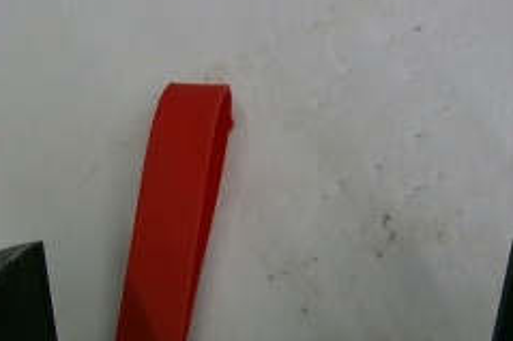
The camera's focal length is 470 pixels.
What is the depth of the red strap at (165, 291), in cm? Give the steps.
Real span ~ 1.7 cm
Endpoints: (125, 284), (195, 297)
Apparent span = sqrt((195 - 125)**2 + (297 - 284)**2) = 71 px
Depth = focal length * real span / apparent span = 470 * 1.7 / 71 = 11.3 cm
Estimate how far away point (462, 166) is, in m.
0.126
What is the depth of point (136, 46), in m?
0.147
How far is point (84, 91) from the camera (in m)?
0.144
